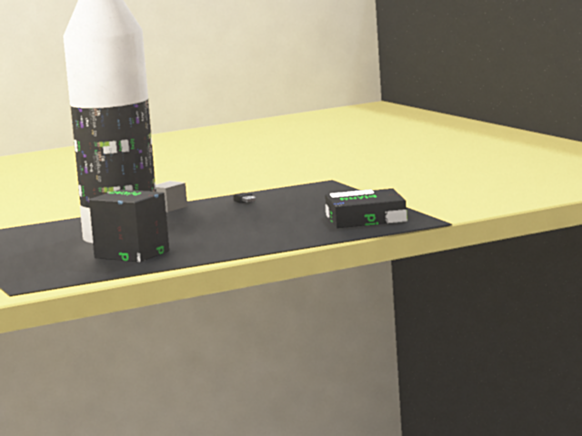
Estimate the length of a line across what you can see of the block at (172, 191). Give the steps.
Physical size ≈ 3.6 cm
Opposite edges: (169, 180), (177, 208)
Size in the image = √((177 − 169)² + (208 − 180)²) = 29 px
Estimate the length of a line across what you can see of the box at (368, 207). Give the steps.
Physical size ≈ 9.3 cm
Opposite edges: (327, 211), (405, 204)
Size in the image = √((405 − 327)² + (211 − 204)²) = 78 px
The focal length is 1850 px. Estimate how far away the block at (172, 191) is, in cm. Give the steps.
Depth = focal length × physical size ÷ size in the image = 1850 × 3.6 ÷ 29 = 229.7 cm
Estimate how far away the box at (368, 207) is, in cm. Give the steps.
Depth = focal length × physical size ÷ size in the image = 1850 × 9.3 ÷ 78 = 220.6 cm
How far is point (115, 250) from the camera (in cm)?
199.2
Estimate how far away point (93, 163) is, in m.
2.061
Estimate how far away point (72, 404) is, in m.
2.837
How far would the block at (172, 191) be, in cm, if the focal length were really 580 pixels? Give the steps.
Depth = focal length × physical size ÷ size in the image = 580 × 3.6 ÷ 29 = 72.0 cm
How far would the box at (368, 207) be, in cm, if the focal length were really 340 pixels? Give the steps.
Depth = focal length × physical size ÷ size in the image = 340 × 9.3 ÷ 78 = 40.5 cm
